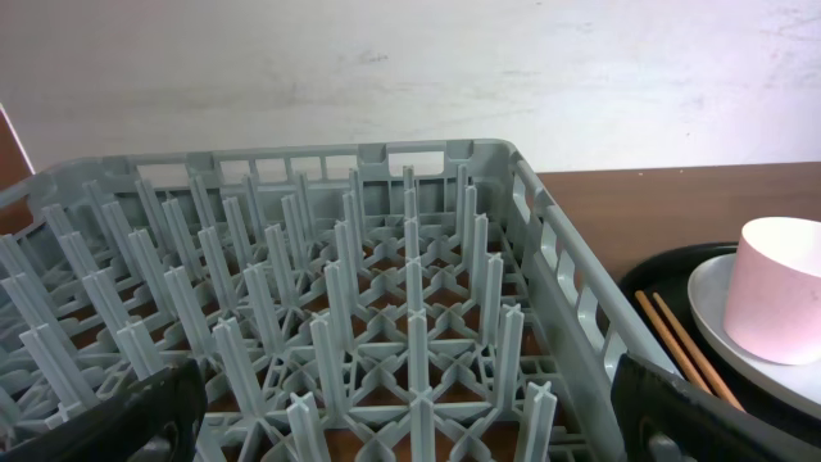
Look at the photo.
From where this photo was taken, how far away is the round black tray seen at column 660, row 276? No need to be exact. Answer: 39 cm
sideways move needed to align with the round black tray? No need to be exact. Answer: 23 cm right
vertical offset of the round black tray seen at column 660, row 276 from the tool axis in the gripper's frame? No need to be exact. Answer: 14 cm down
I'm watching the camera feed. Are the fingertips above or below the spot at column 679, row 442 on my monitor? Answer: above
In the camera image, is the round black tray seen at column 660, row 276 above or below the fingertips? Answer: above
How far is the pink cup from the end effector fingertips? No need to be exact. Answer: 29 cm
